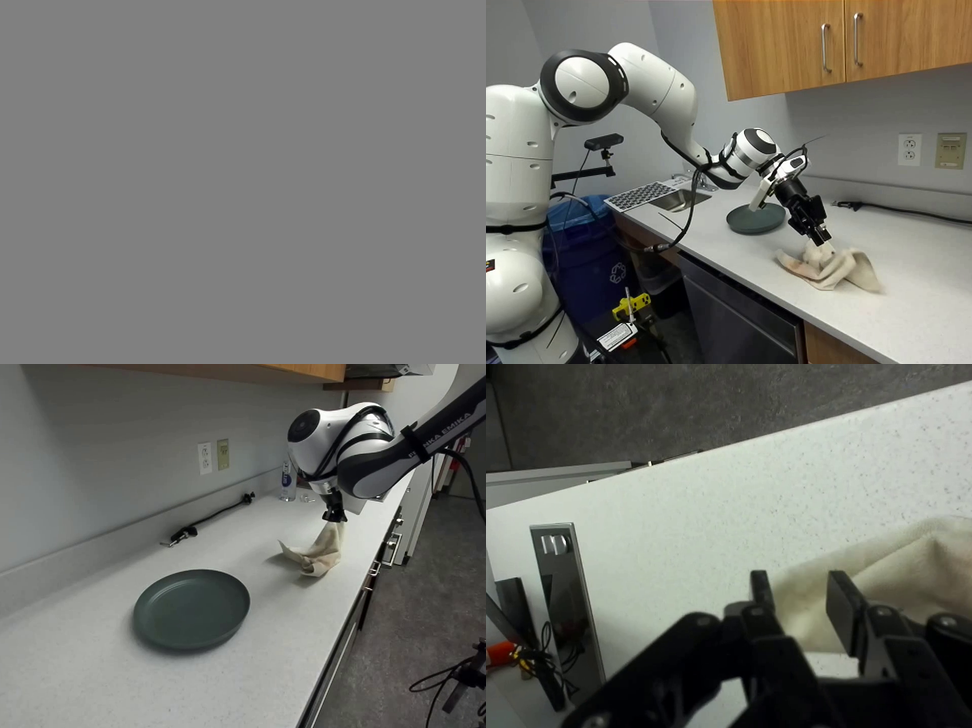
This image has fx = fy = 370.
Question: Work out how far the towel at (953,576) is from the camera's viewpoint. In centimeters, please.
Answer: 22.4 centimetres

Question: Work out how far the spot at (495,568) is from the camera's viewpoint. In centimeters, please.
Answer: 145.7 centimetres

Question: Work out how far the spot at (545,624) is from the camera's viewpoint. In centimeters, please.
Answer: 108.1 centimetres

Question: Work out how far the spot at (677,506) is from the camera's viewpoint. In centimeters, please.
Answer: 47.5 centimetres

